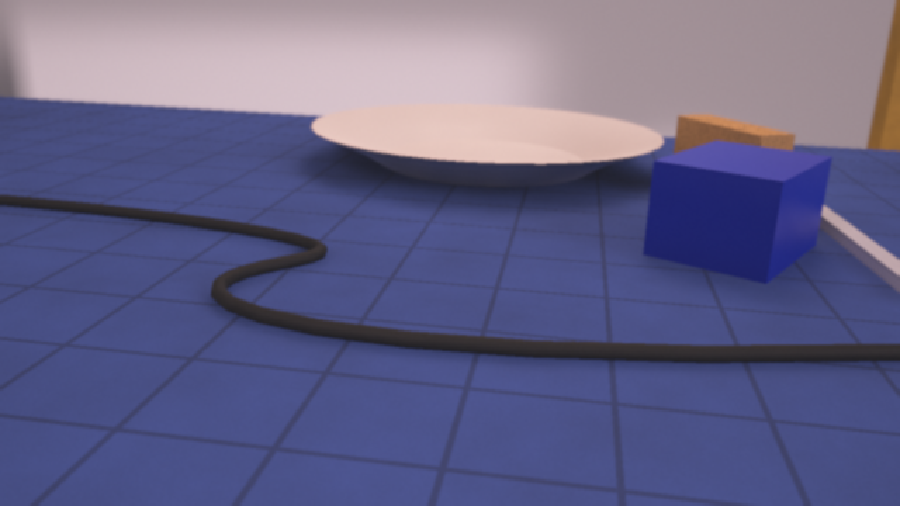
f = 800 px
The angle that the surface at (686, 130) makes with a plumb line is 0 deg.
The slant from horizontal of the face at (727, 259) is 90 deg.
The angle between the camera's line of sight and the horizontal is 18 deg.
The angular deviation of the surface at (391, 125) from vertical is 66 deg.
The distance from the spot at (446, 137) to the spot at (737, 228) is 11.3 in.
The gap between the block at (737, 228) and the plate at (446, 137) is 2.1 in.
